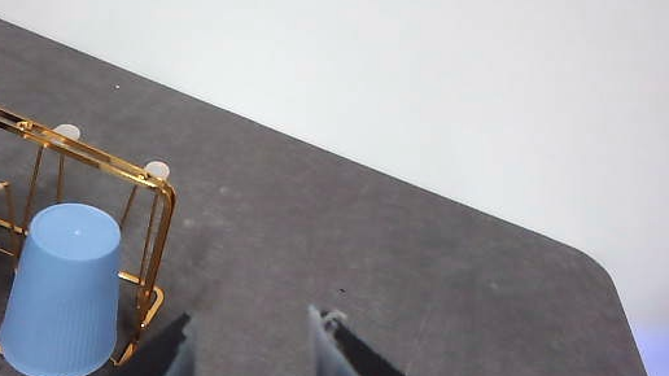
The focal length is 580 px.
How far ahead of the fingertips is the light blue ribbed cup located at (60, 320), measured along the gripper's pointing direction? Reply in plain English. -> Something like 21.2cm.
Compared with the jaws, is the light blue ribbed cup located at (60, 320) on the left or the right? Reply in plain English. -> Confirmed: left.
